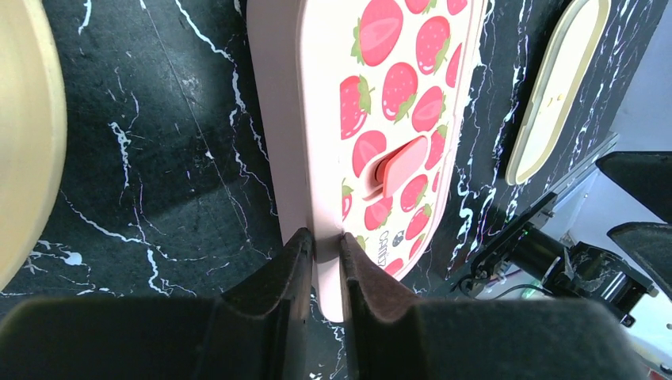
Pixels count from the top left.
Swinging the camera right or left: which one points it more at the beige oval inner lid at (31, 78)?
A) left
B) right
A

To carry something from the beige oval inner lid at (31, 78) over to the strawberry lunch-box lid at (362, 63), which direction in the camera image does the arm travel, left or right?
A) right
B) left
A

